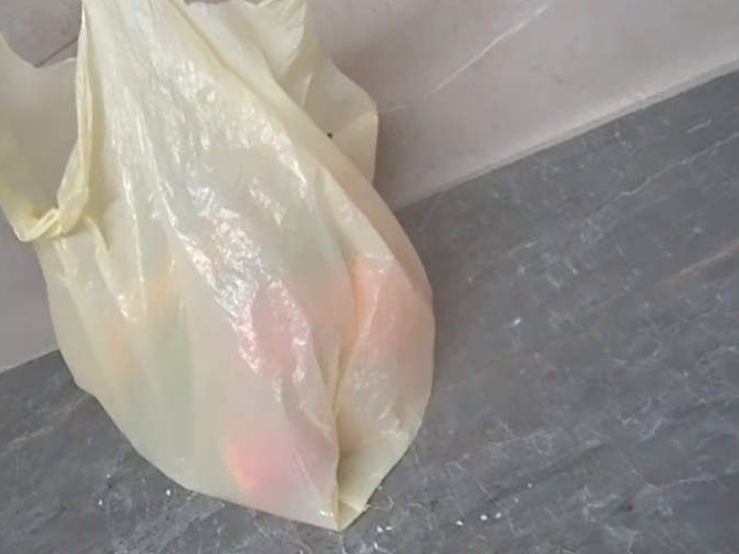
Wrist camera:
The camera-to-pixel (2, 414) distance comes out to 73 cm.
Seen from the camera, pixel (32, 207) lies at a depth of 45 cm.
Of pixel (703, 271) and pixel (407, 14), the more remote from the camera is pixel (407, 14).
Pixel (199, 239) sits 41 cm from the camera.
